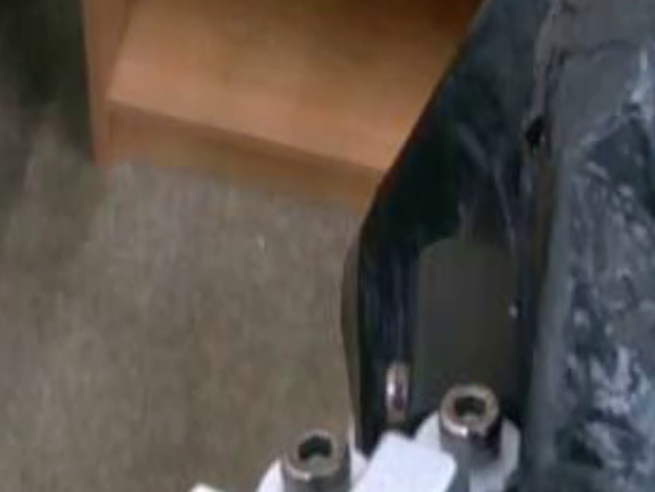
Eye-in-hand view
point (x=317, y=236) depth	699 millimetres
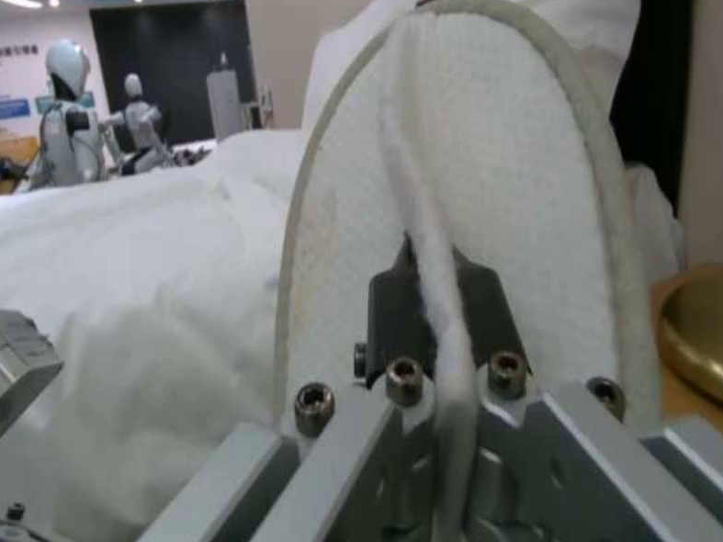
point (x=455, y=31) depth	156 millimetres
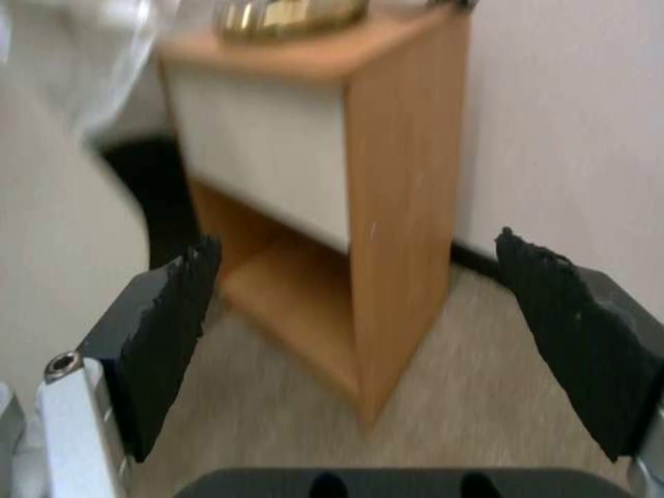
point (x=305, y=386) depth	692 millimetres
